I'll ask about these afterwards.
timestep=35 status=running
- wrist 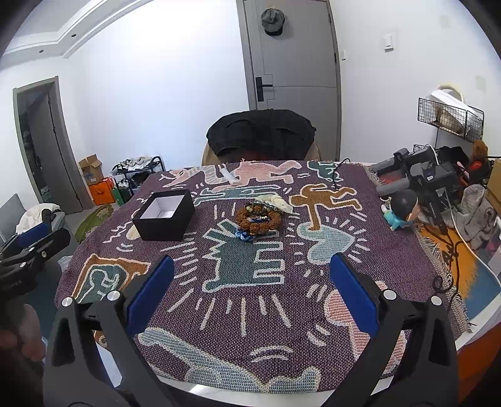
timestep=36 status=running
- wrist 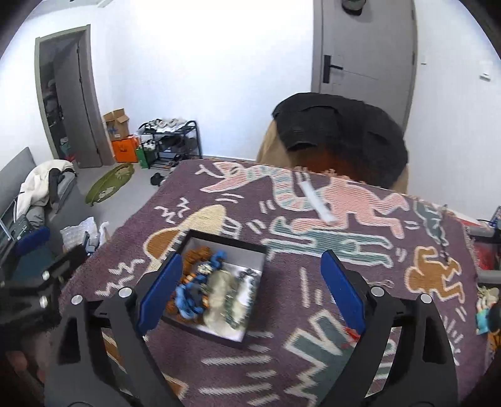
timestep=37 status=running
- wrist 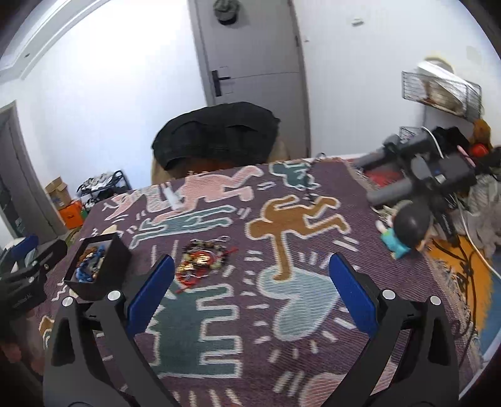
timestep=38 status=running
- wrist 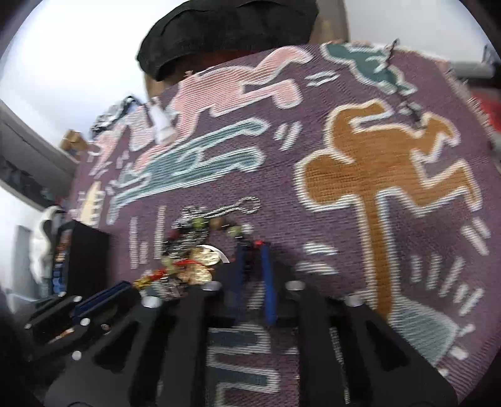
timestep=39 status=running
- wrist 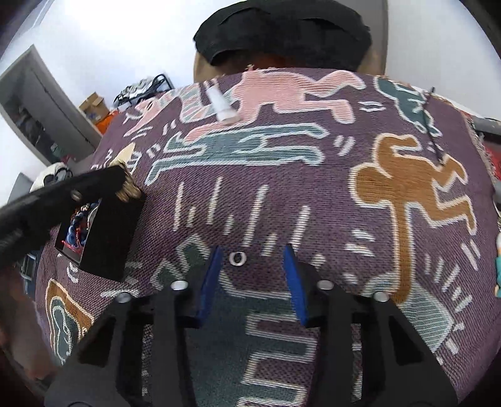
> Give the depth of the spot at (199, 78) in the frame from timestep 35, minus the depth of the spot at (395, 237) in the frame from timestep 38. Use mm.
1415 mm
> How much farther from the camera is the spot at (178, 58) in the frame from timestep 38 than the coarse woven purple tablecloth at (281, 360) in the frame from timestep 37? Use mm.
180 mm
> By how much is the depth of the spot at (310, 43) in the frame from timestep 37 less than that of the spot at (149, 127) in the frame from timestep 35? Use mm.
685 mm
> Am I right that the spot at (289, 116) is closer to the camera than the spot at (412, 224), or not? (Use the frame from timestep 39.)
no
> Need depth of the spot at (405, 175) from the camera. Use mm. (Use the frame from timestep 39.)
153 mm
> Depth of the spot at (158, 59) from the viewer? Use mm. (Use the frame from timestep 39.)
1245 mm
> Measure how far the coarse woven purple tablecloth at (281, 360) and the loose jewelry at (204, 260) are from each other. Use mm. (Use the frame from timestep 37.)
190 mm
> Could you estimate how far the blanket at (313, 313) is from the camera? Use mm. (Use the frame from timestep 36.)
202 mm
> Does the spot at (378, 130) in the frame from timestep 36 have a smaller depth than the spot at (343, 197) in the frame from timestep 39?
no
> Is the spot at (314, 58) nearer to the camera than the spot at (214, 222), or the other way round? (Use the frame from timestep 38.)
the spot at (214, 222)
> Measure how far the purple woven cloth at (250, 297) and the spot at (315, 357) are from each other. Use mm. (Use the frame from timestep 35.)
129 mm
